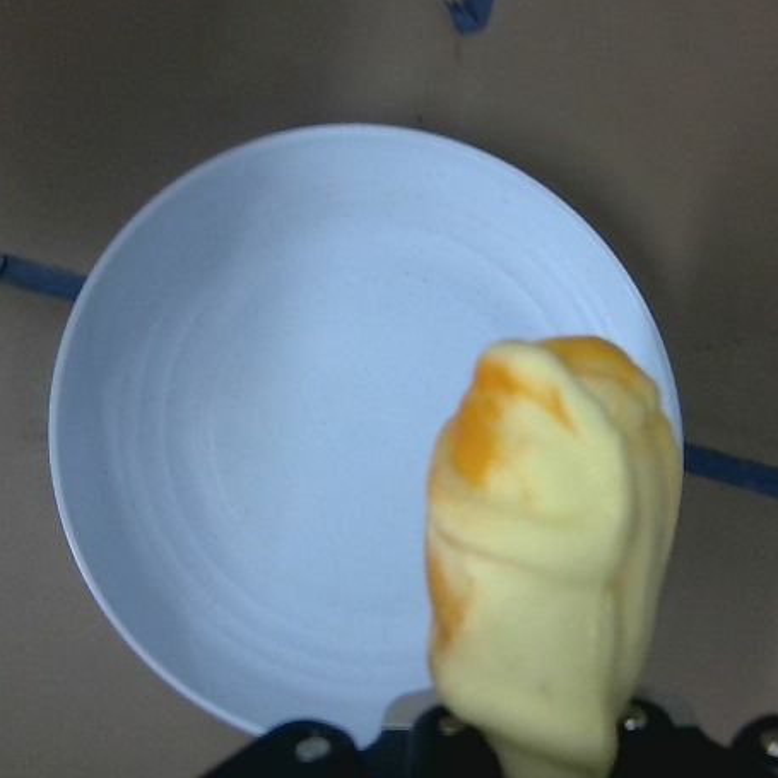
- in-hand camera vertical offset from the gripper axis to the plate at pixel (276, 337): up by 2.2 in
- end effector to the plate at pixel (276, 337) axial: 4.6 in
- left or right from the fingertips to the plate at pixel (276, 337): left
